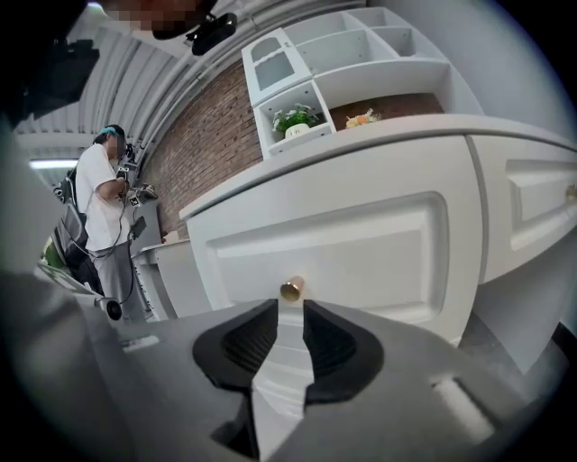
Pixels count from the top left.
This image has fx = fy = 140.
Operator: At what distance from the camera does the knob at <290, 289> appear? (in inches)
Robot: The z-distance from the camera to the knob at <290, 289> is 4.7 inches.
Operator: Tell me the distance from the camera to the drawer at <334, 254>. (in inches)
Robot: The camera is separated from the drawer at <334, 254> by 4.6 inches.
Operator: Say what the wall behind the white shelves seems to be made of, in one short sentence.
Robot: It seems to be made of brown bricks.
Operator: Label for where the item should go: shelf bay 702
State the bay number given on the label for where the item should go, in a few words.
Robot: bay 702
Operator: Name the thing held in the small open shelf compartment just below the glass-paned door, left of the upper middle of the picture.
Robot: a green potted plant
Operator: How far off is the drawer at <334, 254> from the knob at <290, 289>? (in inches)
Robot: The distance of the knob at <290, 289> from the drawer at <334, 254> is about 2.0 inches.
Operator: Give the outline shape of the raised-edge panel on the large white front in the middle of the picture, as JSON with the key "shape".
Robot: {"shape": "rectangle"}
Operator: Does the potted plant at <296, 121> lie beyond 10 inches of the camera? (yes/no)
Robot: Yes.
